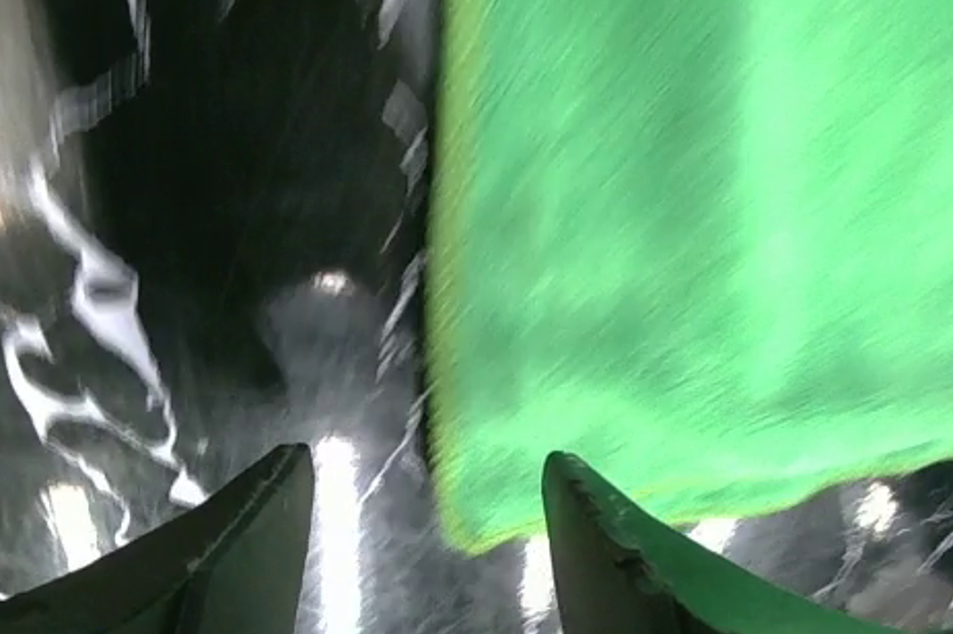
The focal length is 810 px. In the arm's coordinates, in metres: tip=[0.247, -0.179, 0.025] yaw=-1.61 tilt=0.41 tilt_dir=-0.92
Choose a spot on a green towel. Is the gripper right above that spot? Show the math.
Green towel: pixel (760, 229)
Going straight down, the gripper lands at: (396, 407)
Offset right in the picture ≈ 0.072 m
Offset up in the picture ≈ 0.034 m
Picture right, in the arm's axes = (cos(yaw), sin(yaw)) = (cos(-1.61), sin(-1.61)) = (-0.039, -0.999)
Picture up, in the arm's axes = (-sin(yaw), cos(yaw)) = (0.999, -0.039)
Move = offset right × picture right + offset up × picture up = 0.072 × (-0.039, -0.999) + 0.034 × (0.999, -0.039) = (0.031, -0.073) m
Target = tip + move = (0.247, -0.179) + (0.031, -0.073) = (0.278, -0.252) m
Distance to move = √(0.031² + (-0.073)²) = 0.079 m
Lined up (within 0.02 m)? 0.079 ≥ 0.02, so no
